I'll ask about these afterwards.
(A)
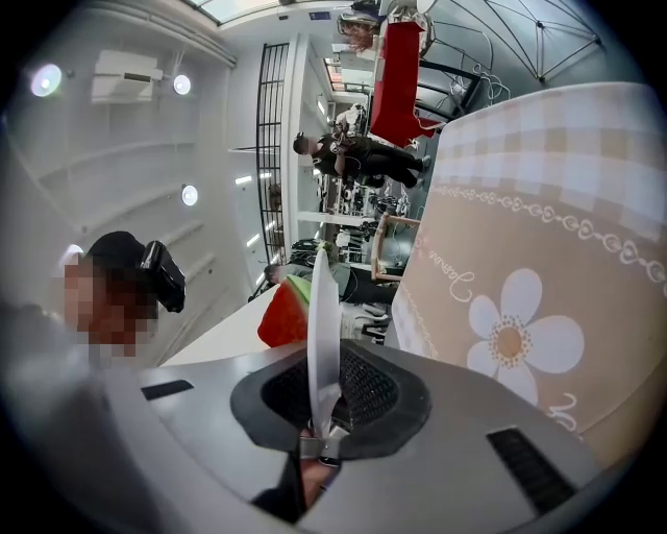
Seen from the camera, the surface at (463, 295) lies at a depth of 0.2 m.
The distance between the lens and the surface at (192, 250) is 4.6 m.
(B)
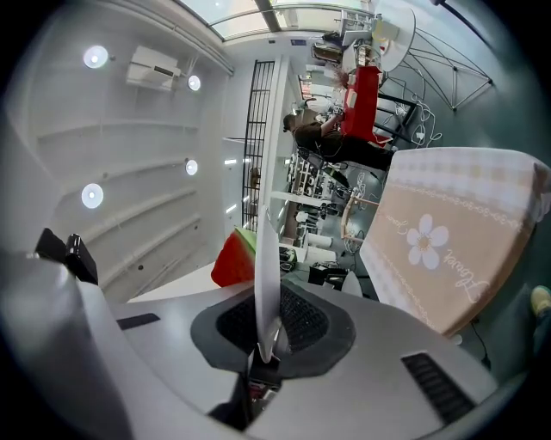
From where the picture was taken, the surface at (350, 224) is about 2.5 m away.
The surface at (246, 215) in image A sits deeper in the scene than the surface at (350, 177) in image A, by 5.0 m.
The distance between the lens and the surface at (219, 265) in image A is 6.0 m.
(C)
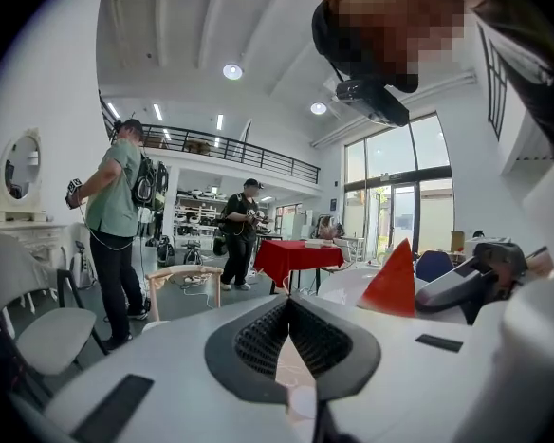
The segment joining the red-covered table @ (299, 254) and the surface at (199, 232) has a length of 5.2 m.
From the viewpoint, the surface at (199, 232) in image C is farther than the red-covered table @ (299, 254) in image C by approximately 4.1 m.
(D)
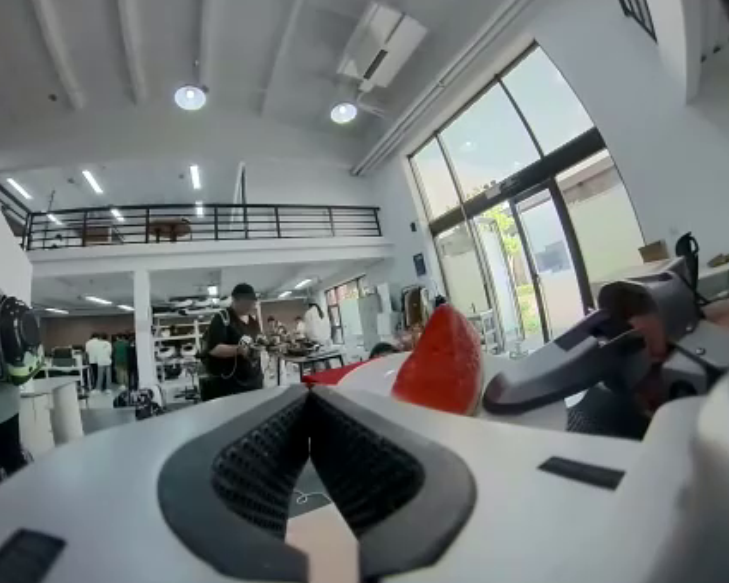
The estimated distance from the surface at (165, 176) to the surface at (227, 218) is 2.8 m.
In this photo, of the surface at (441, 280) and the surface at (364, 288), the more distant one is the surface at (364, 288).
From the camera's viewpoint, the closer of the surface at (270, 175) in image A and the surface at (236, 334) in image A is the surface at (236, 334) in image A.
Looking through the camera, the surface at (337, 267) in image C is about 1.6 m away.
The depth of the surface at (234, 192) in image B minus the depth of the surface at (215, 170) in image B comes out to 2.4 m.
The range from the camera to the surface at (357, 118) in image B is 0.9 m.
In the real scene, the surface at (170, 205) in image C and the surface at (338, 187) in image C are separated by 5.5 m, point to point.
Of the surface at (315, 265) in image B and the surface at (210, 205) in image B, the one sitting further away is the surface at (210, 205) in image B.
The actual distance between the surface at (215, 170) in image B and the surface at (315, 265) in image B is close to 5.8 m.
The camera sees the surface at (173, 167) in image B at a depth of 4.4 m.
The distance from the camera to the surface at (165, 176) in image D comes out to 5.1 m.
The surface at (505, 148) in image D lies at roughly 3.9 m from the camera.
